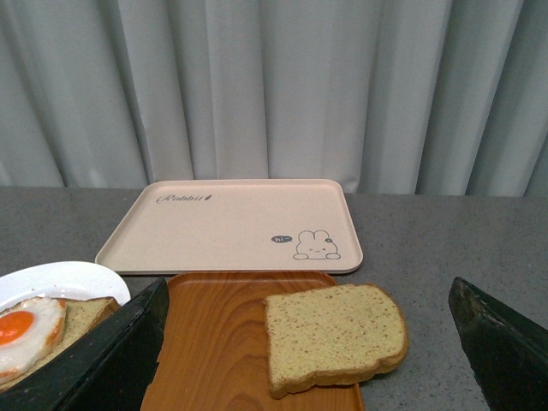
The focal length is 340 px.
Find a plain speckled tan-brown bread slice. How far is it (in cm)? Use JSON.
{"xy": [333, 335], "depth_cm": 34.5}
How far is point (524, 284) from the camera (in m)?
0.440
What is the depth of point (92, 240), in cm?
53.9
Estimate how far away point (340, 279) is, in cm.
45.6
